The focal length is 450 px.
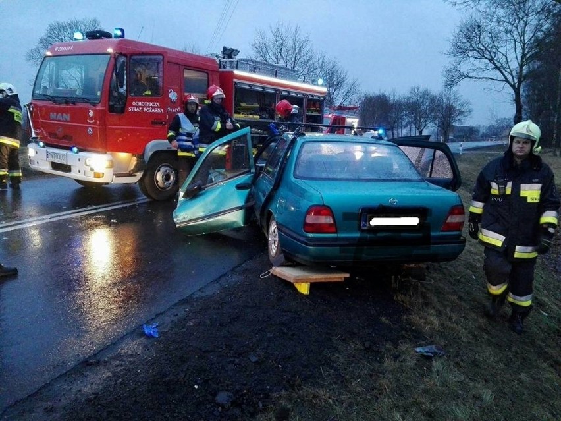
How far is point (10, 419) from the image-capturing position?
2.41 metres

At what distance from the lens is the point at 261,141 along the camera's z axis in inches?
331

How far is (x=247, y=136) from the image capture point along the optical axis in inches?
227

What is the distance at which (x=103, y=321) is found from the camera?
3.60 m

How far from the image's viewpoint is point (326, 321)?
3.63 m

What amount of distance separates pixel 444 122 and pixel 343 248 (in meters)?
53.3

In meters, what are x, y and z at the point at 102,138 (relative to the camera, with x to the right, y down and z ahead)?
(-2.98, -1.21, 7.57)

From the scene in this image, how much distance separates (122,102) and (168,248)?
3314mm

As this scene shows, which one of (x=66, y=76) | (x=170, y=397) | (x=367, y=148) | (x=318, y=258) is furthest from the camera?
(x=66, y=76)

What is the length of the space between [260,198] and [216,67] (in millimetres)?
5187

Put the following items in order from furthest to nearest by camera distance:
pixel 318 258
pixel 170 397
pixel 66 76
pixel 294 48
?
pixel 294 48 > pixel 66 76 > pixel 318 258 > pixel 170 397

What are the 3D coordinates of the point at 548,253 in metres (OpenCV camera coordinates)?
(5.22, 0.85, 8.81)

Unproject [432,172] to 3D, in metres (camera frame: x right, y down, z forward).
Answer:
(1.91, -0.48, 5.70)

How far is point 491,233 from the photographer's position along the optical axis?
398 cm

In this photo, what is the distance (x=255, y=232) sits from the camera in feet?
21.1

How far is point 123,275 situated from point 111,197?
14.3 ft

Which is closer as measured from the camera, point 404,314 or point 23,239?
point 404,314

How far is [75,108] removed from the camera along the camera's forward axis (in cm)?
774

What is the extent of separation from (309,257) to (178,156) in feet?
16.8

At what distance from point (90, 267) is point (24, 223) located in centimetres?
221

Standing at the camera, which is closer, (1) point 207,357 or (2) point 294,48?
(1) point 207,357

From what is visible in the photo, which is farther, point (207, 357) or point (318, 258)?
point (318, 258)

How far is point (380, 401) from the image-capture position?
8.96ft
